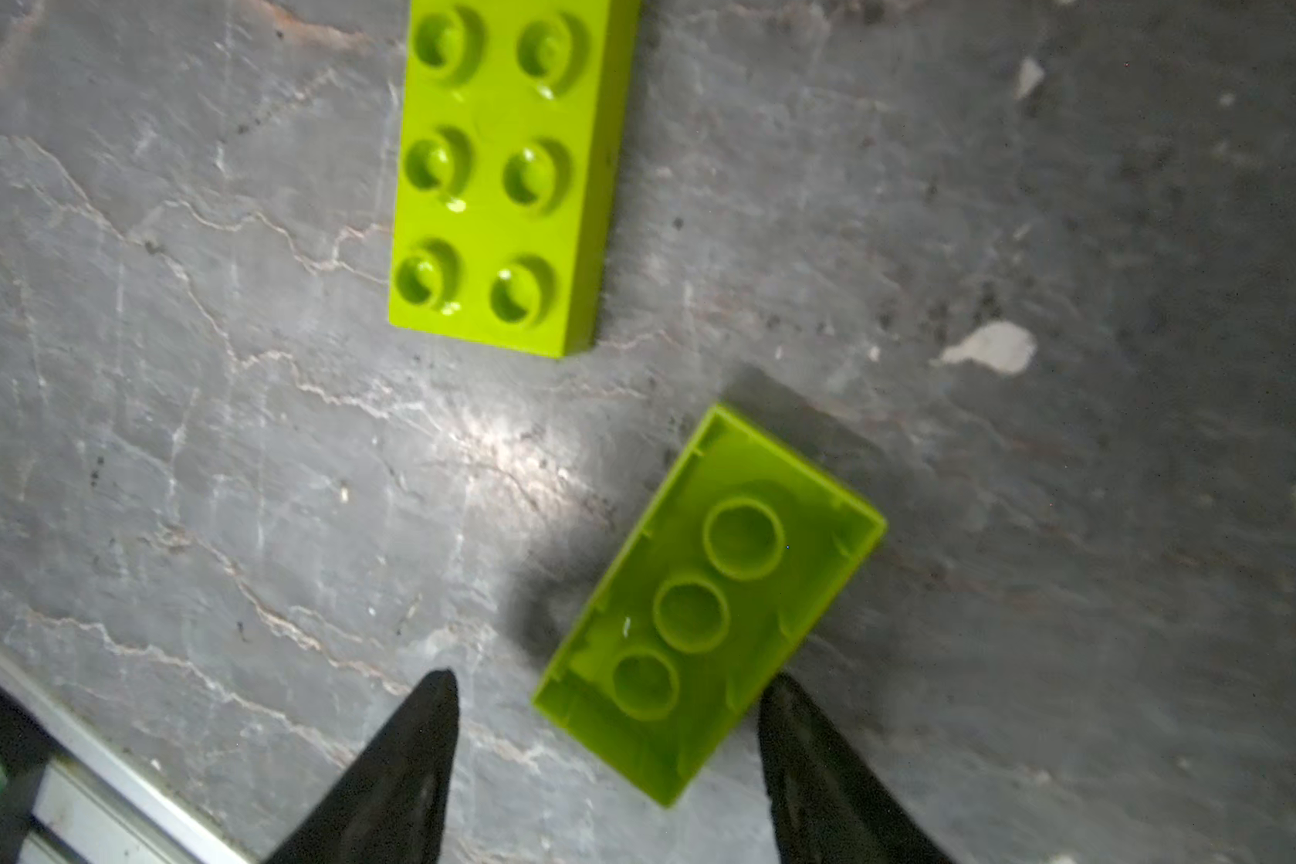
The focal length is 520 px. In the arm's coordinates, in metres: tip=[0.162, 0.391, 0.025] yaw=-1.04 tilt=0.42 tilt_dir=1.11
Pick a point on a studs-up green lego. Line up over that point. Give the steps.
Studs-up green lego: pixel (521, 38)
Spot straight below the gripper: (607, 689)
Gap right in the picture ~ -0.009 m
Gap up in the picture ~ 0.100 m
Picture right, in the arm's axes = (cos(yaw), sin(yaw)) = (cos(-1.04), sin(-1.04)) = (0.506, -0.862)
Picture up, in the arm's axes = (-sin(yaw), cos(yaw)) = (0.862, 0.506)
Move = gap right * picture right + gap up * picture up = -0.009 * (0.506, -0.862) + 0.100 * (0.862, 0.506) = (0.082, 0.058) m
Goal = tip + move = (0.162, 0.391) + (0.082, 0.058) = (0.244, 0.449) m
Length of the move = sqrt(0.082**2 + 0.058**2) = 0.100 m
Already lined up (within 0.02 m)? 0.100 >= 0.02, so no
